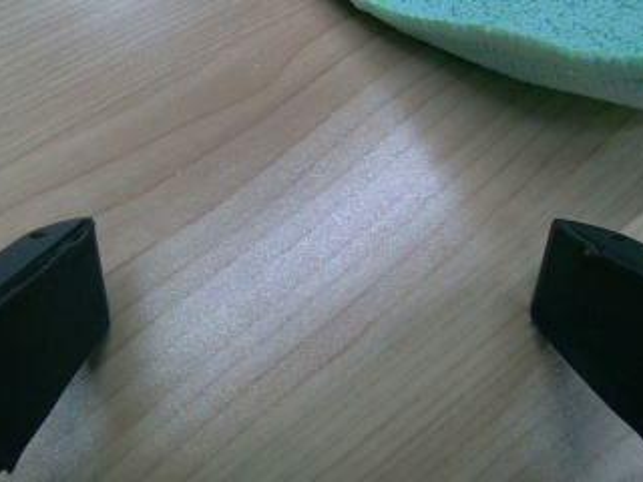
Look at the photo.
Question: Compute the depth of the surface at (33, 47) in camera coordinates.
A) 9.3 inches
B) 4.7 inches
C) 18.2 inches
D) 2.4 inches
Answer: B)

Question: distance the surface at (422, 344) and the surface at (129, 197)
A) 3.0 inches
B) 2.0 inches
C) 1.3 inches
D) 0.9 inches
Answer: A)

Question: How much distance separates the camera from the surface at (129, 197)?
A) 6.4 inches
B) 9.9 inches
C) 15.5 inches
D) 4.1 inches
Answer: D)

Question: Estimate the camera's range to the surface at (135, 67).
A) 4.7 inches
B) 14.2 inches
C) 8.2 inches
Answer: A)

